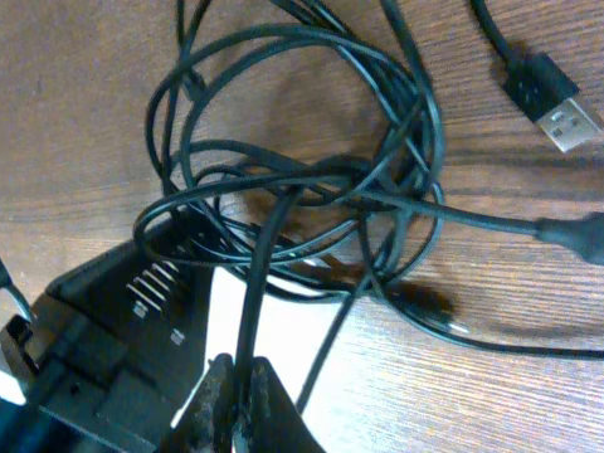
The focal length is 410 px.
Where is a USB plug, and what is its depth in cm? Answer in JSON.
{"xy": [542, 92], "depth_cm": 12.4}
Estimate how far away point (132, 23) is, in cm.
22.2
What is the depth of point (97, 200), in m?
0.297
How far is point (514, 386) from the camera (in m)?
0.164
